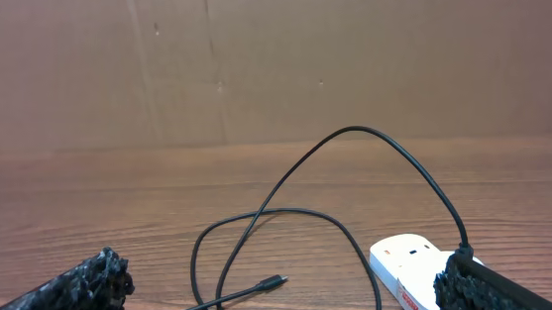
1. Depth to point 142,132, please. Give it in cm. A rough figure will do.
67 cm.
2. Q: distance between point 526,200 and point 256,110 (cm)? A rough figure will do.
45 cm.
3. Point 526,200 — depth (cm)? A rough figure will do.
41 cm.
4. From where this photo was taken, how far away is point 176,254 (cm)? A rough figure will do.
38 cm.
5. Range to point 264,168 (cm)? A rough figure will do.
55 cm.
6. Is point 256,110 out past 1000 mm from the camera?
Nope.
